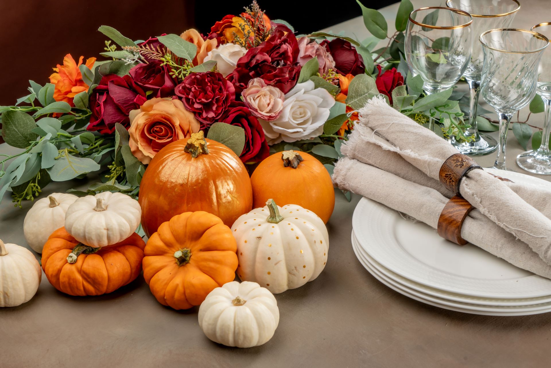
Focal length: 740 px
1. Give an estimate of the distance between the wine glass located at (438,46) and the large orange pumpkin located at (194,183). In m, please.
0.360 meters
2. From the viewpoint of this shot, is the spot at pixel (106,254) under 2 meters away? True or false?
true
3. If I'm looking through this camera, how far away is the glass foot located at (476,145)? In m, please.
1.035 meters
4. Based on this photo, what's the distance between the white mini pumpkin located at (281,246) and the wooden napkin ring located at (453,219)? In m, please.
0.190 meters
5. Tell me how far into the scene the white rose located at (300,115) sits, measured from the camera. In m, please.
0.944 meters
6. Say the depth of the wooden napkin ring located at (453,219). In m, please.
0.797 meters
